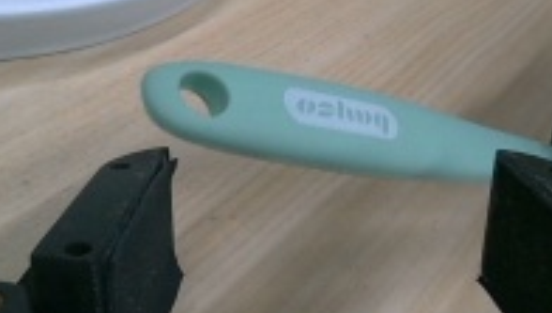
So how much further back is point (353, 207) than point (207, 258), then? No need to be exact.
23 millimeters
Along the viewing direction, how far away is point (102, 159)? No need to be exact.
122 millimeters
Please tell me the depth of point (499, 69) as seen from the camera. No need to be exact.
200 millimeters
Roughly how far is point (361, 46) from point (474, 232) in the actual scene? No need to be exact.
61 millimeters
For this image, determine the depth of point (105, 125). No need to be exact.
126 millimeters
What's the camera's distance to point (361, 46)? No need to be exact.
175 millimeters
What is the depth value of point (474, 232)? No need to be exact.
155 millimeters
